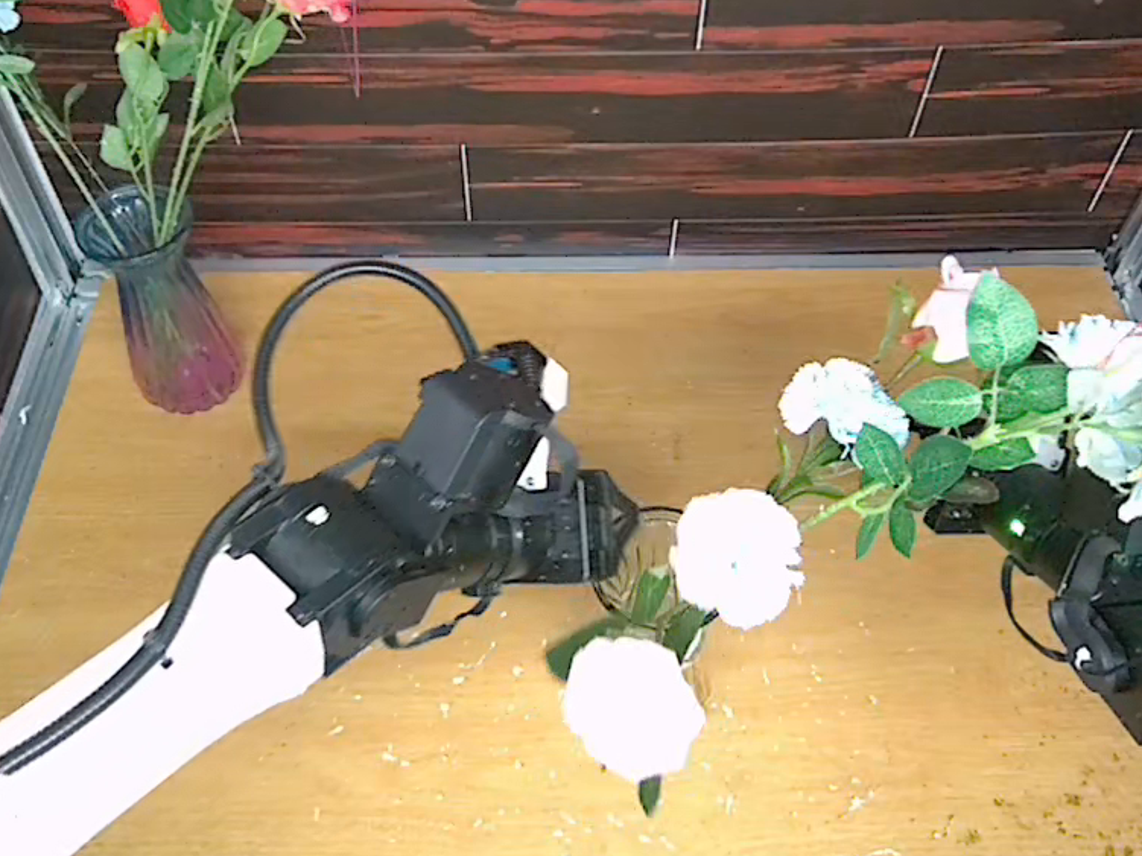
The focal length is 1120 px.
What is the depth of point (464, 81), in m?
1.059
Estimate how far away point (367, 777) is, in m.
0.878
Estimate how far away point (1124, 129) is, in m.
1.127
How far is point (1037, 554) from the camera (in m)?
0.686
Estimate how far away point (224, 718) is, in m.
0.487
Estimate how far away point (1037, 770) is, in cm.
88.2
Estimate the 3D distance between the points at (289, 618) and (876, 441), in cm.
33.5
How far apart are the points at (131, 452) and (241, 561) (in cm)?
64.7
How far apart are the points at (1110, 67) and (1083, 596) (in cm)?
65.0
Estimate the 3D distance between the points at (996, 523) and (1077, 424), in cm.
20.4
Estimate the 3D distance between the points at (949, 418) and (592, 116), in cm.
60.6
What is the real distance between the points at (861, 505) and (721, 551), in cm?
9.4
